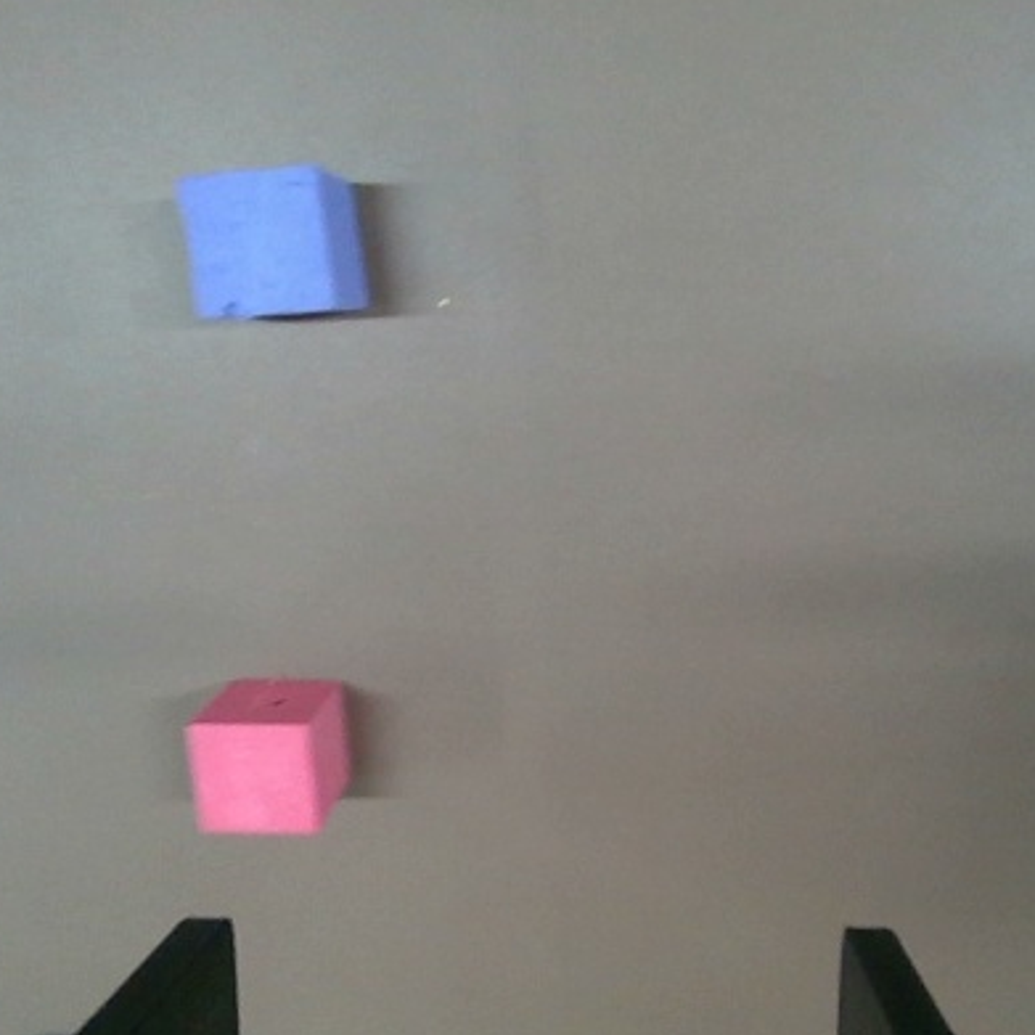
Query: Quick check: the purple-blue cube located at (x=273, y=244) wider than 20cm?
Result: No.
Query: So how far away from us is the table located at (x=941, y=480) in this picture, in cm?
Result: 51.4cm.
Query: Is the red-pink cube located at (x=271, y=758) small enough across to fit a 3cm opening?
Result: No.
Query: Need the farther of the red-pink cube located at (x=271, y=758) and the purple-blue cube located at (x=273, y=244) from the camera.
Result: The red-pink cube.
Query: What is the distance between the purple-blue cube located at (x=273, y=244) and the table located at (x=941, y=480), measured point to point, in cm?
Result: 33.2cm.
